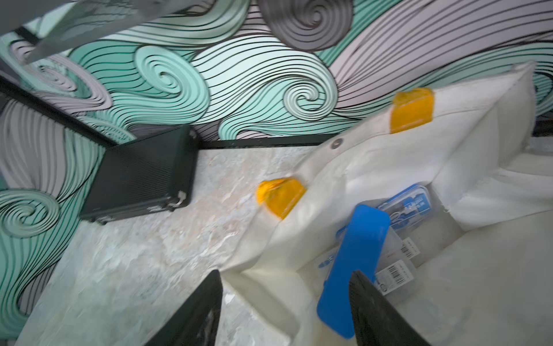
Input: Toward the bag seen at x=446, y=141 in the image: is the barcode label seen at x=394, y=275 moved up or down?
Output: up
Input: If the robot picked up the bag seen at x=446, y=141, would it need to carry it left or right to reach the blue case seen at x=358, y=256?
Output: left
Input: State which way the barcode label seen at x=394, y=275 must move sideways for it to be horizontally centred in the photo.
Output: left
Input: From the blue case seen at x=358, y=256, which vertical direction in the image leads to the bag seen at x=446, y=141? Say up or down.
Output: up
Input: Say the robot moves its gripper 30 centimetres forward in the direction it's pointing. Would the fingertips end up past where they'd be level with the barcode label seen at x=394, y=275? (yes/no)
Output: yes
Input: Quick check: if the gripper pushes 7 centimetres straight ahead, do the fingertips stop short of the bag seen at x=446, y=141? (yes/no)
Output: yes
